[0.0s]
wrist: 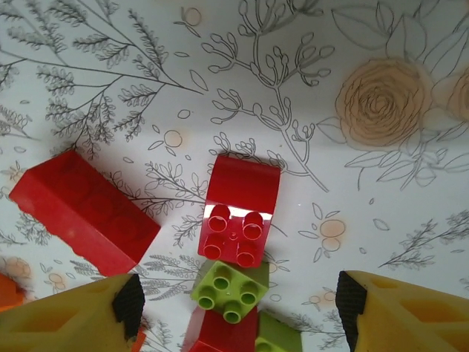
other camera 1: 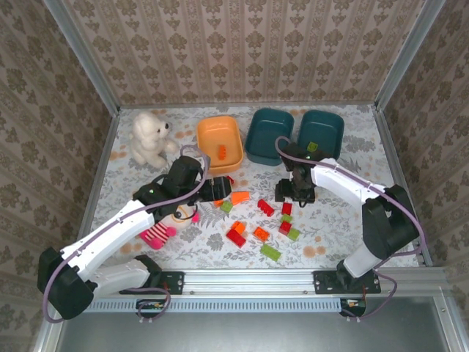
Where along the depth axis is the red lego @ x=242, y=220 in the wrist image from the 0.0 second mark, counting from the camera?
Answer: 5.2 inches.
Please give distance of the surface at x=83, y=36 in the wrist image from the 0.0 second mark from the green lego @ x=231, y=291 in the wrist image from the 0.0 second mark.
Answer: 5.5 inches.
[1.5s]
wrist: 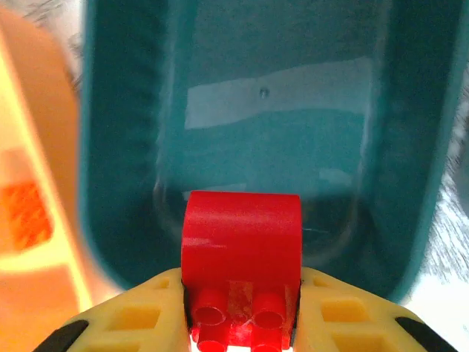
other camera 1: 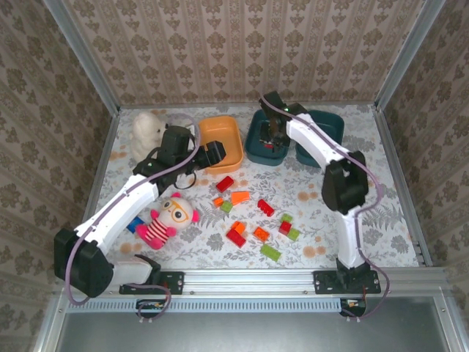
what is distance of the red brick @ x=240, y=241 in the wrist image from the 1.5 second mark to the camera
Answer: 2.9 inches.
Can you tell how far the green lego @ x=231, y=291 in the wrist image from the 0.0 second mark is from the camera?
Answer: 5.9 inches.
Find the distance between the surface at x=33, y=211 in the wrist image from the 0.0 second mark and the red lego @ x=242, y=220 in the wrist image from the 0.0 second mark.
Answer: 3.7 inches.
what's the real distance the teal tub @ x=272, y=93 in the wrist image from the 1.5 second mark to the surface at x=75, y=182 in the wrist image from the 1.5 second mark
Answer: 5.1 inches.
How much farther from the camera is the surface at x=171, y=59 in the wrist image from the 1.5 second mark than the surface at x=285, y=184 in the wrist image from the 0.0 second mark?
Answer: 1.8 inches.
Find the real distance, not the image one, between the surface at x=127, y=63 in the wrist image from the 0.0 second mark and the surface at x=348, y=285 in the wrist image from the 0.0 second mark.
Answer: 5.0 inches.
